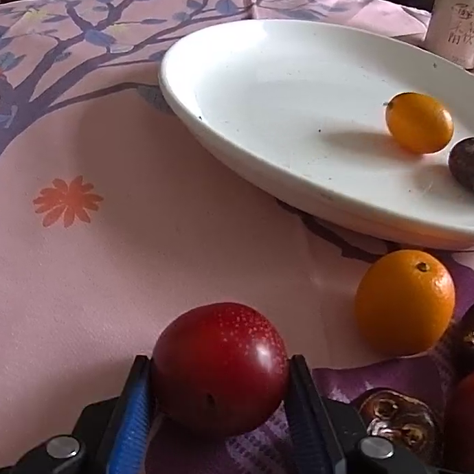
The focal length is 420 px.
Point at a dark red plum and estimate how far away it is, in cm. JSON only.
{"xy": [220, 369], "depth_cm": 10.2}
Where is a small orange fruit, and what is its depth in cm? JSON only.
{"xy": [419, 123], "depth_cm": 20.5}
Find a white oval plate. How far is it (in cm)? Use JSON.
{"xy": [292, 86], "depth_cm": 26.8}
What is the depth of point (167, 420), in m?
0.13
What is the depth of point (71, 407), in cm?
12.5
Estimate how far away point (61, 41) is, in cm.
32.5
